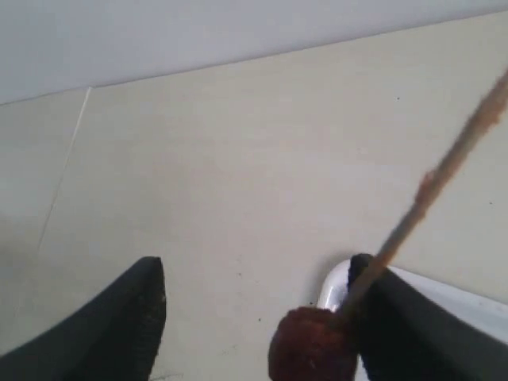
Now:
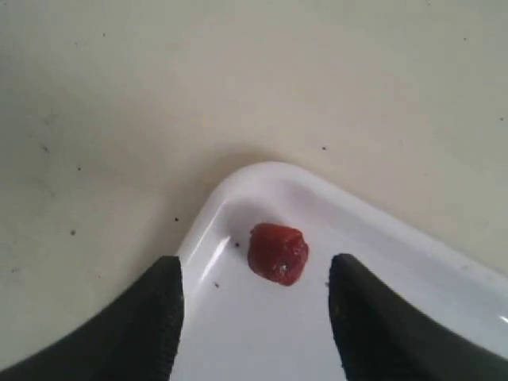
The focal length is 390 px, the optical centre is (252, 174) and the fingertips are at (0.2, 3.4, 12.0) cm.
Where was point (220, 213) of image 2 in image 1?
[331, 294]
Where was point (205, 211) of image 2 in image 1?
[323, 294]
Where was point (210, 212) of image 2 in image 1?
[325, 294]
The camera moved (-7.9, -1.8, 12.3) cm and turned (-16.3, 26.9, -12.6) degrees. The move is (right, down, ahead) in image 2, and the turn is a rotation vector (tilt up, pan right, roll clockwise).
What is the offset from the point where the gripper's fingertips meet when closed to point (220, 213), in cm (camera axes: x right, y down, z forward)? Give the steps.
Match in image 1: (331, 294)
Lens distortion: small
Corrected for the turn = (331, 294) rotated by (16.3, -26.9, 12.6) degrees = (129, 174)
Shift in x = 129 - 220 = -91 px
Pixels from centre = 129 - 252 = -123 px
Depth = (focal length * move right - pixels from centre * move ahead) / shift = (390 * (-7.9) - (-123) * 12.3) / (-91) = (-3081 - (-1512.9)) / (-91) = -1568.1 / (-91) = 17.2 cm
Right of the camera = (x - centre x) * depth / focal length = (220 - 252) * 17.2 / 390 = -1.4 cm
Down from the camera = (y - centre y) * depth / focal length = (213 - 174) * 17.2 / 390 = 1.7 cm
Offset = (right, down, depth) - fingertips = (-1.4, 1.7, 17.2) - (0.2, 3.4, 12.0) = (-1.6, -1.7, 5.2) cm
If I closed now, would that point be between the fingertips? no
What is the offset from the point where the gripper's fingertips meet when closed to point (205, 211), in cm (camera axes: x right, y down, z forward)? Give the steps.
Match in image 1: (323, 294)
Lens distortion: small
Corrected for the turn = (323, 294) rotated by (16.3, -26.9, 12.6) degrees = (121, 172)
Shift in x = 121 - 205 = -84 px
Pixels from centre = 121 - 252 = -131 px
Depth = (focal length * move right - pixels from centre * move ahead) / shift = (390 * (-7.9) - (-131) * 12.3) / (-84) = (-3081 - (-1611.3)) / (-84) = -1469.7 / (-84) = 17.5 cm
Right of the camera = (x - centre x) * depth / focal length = (205 - 252) * 17.5 / 390 = -2.1 cm
Down from the camera = (y - centre y) * depth / focal length = (211 - 174) * 17.5 / 390 = 1.7 cm
Offset = (right, down, depth) - fingertips = (-2.1, 1.7, 17.5) - (0.2, 3.4, 12.0) = (-2.3, -1.7, 5.5) cm
If I closed now, would that point be between the fingertips? no
